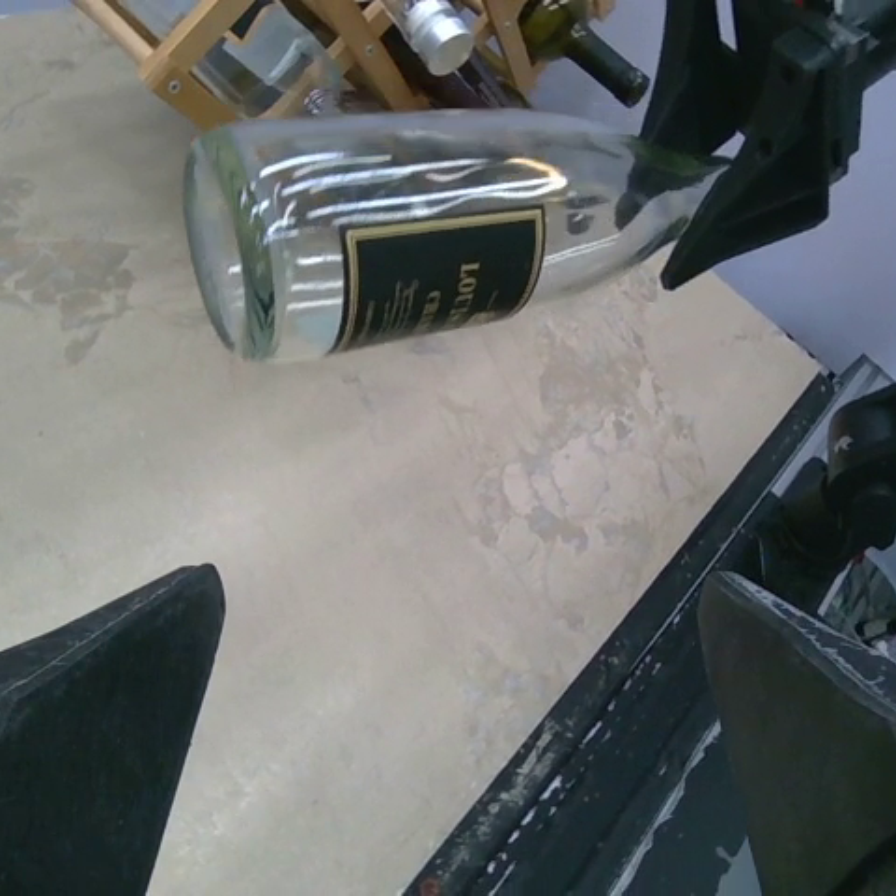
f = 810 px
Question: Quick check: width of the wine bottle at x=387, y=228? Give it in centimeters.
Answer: 7.9

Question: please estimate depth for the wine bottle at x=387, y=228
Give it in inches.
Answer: 10.3

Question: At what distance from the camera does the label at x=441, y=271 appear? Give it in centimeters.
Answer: 27.6

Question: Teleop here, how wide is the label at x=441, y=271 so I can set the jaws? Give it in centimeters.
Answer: 4.0

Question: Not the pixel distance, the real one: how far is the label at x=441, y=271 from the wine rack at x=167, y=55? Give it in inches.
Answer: 11.1

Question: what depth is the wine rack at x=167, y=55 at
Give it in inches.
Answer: 17.4

